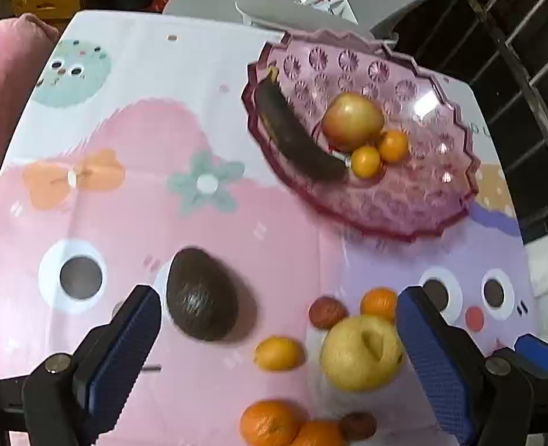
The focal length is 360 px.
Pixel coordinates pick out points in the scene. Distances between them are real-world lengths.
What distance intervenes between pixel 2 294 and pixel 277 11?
1.603ft

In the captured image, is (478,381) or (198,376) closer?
(478,381)

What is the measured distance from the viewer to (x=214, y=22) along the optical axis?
448 mm

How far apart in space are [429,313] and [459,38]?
34.60 inches

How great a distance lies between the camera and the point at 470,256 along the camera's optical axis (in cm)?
39.9

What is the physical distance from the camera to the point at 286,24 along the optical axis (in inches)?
17.93

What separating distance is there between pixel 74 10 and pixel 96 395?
1500 millimetres

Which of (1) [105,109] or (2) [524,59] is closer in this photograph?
(1) [105,109]

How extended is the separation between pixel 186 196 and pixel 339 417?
0.833ft

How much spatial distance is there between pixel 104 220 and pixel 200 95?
182 millimetres

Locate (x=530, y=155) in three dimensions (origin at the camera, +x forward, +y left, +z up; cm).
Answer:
(54.0, -47.9, 11.5)

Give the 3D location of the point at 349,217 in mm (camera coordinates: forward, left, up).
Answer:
(302, -64, 4)

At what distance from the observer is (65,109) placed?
1.119 feet

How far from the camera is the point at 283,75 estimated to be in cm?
37.6

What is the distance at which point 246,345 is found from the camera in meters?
0.302

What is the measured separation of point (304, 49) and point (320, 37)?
28mm

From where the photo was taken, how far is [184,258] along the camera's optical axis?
0.280 meters

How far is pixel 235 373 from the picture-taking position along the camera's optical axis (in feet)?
0.952

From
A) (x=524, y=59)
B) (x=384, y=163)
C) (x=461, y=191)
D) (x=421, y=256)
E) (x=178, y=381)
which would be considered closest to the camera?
(x=178, y=381)

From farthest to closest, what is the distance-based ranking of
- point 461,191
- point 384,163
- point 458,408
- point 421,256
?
point 384,163, point 421,256, point 461,191, point 458,408

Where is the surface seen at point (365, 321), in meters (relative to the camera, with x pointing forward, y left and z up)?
(0.286, -0.076, -0.083)

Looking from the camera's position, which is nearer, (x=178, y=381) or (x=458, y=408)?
(x=458, y=408)

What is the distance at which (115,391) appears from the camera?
7.9 centimetres
